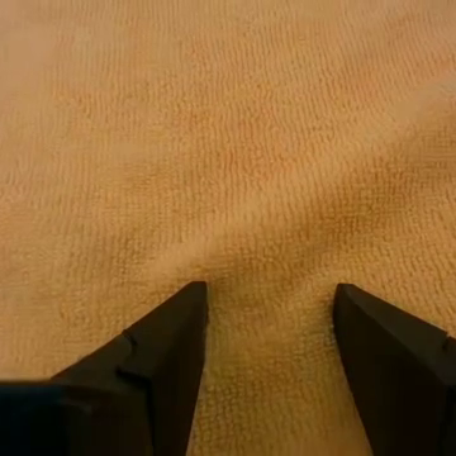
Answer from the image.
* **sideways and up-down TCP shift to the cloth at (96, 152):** 53 mm left, 33 mm up
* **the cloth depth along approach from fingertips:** 32 mm
